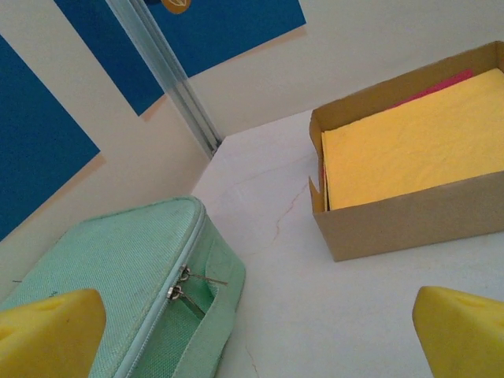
How far would my fingertips travel in a straight line to get to the matt cardboard box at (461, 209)?
A: 53 mm B: 191 mm C: 101 mm
Answer:
B
How far is it from the fingertips to the mint green case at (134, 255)?
A: 193 mm B: 112 mm
Answer:
A
Quick check: fingertips to the yellow sheet at (442, 138), along the approach axis, how far?
A: 404 mm B: 224 mm
Answer:
B
